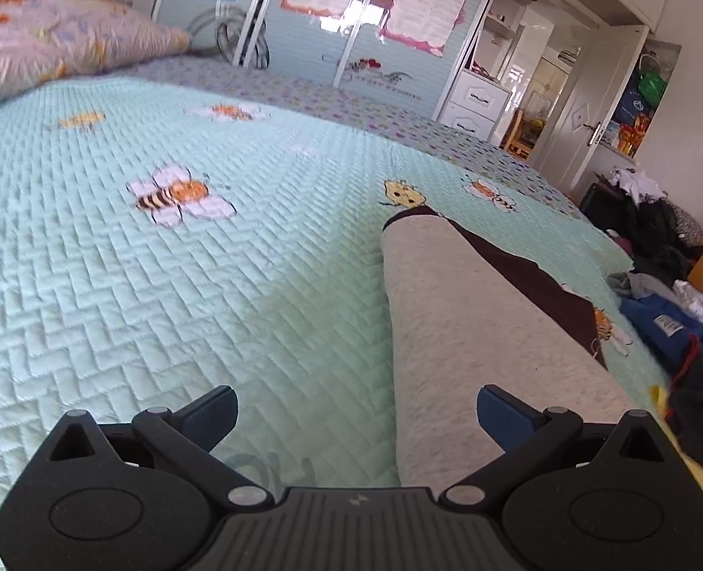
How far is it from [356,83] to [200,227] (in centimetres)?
224.0

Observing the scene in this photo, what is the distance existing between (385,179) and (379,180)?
0.015m

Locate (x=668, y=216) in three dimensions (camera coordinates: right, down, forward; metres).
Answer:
(1.595, -0.370, 1.347)

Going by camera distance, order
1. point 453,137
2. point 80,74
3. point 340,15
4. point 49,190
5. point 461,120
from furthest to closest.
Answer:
1. point 461,120
2. point 340,15
3. point 453,137
4. point 80,74
5. point 49,190

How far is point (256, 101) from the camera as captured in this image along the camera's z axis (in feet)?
2.810

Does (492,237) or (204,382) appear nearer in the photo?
(204,382)

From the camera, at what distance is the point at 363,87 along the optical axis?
2195 millimetres

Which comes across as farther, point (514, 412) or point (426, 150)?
point (426, 150)

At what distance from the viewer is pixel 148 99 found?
24.97 inches

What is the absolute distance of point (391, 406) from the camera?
0.246 m

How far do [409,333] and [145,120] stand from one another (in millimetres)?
584

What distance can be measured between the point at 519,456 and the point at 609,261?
91.8cm

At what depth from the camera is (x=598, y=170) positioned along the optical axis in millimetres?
2247

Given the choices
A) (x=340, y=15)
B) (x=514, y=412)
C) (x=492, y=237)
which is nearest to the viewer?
(x=514, y=412)

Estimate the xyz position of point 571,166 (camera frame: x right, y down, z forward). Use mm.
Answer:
(1700, -947, 2430)

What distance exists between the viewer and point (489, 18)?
6.452 feet

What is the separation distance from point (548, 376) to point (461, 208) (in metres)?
0.443

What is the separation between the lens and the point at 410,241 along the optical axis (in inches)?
12.75

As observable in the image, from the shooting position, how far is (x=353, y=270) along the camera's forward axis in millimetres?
359

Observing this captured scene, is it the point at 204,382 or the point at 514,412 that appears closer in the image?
the point at 514,412

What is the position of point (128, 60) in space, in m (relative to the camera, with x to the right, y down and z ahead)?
(-0.744, -0.759, 0.910)

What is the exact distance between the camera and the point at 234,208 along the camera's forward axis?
385mm

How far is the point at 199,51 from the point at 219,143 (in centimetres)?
213.9
